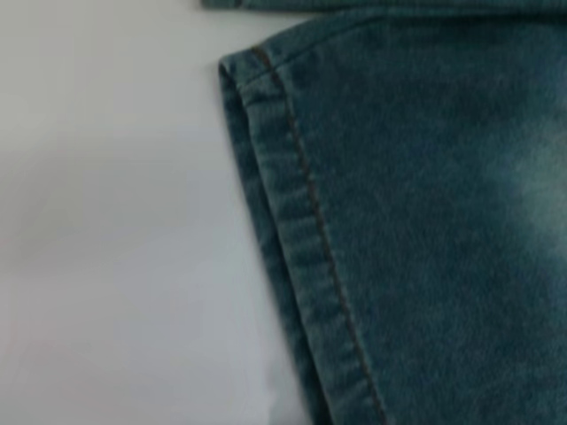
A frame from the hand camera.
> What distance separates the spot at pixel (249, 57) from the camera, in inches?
8.7 in
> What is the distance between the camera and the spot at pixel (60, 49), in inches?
9.0 in
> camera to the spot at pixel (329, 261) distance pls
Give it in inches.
8.2 in
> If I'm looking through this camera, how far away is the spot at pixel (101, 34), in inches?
9.0 in
